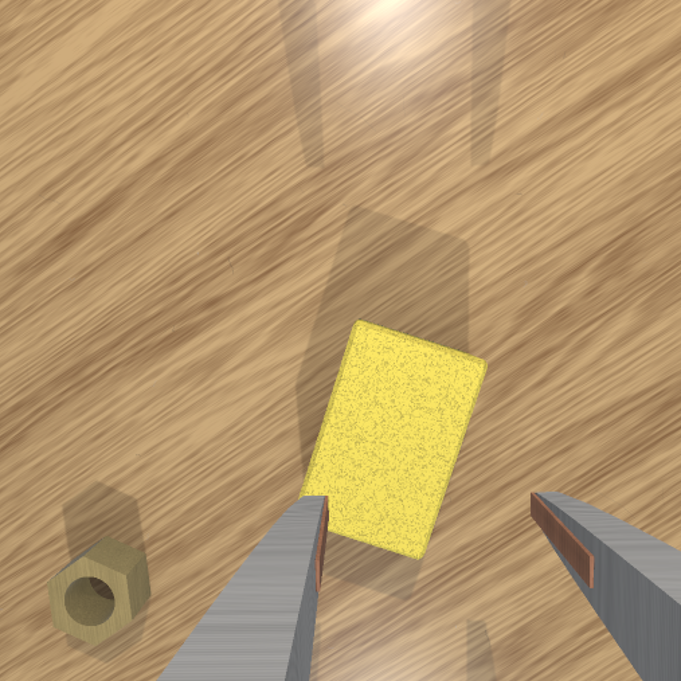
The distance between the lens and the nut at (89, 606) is 236 mm.
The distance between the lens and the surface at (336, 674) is 243 mm.
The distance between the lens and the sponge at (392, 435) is 196 mm.
